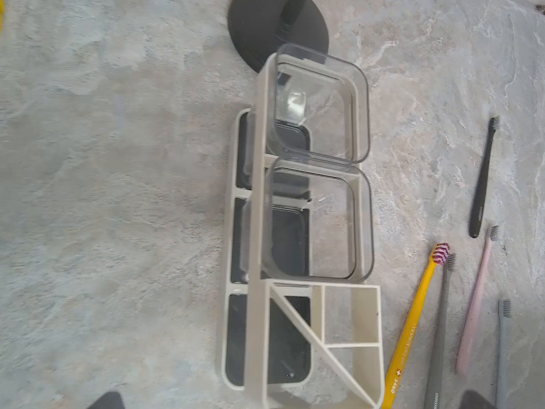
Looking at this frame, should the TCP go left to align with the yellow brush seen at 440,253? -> No.
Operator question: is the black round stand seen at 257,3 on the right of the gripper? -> No.
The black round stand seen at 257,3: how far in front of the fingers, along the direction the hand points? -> 338 mm.
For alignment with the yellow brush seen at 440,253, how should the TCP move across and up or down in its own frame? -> Right: 162 mm, then down: 130 mm.
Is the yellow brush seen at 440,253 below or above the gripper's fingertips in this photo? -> Above.
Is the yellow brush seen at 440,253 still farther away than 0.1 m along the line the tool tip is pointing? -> Yes.
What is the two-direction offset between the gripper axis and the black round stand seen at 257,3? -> Left: 36 mm, then up: 100 mm.
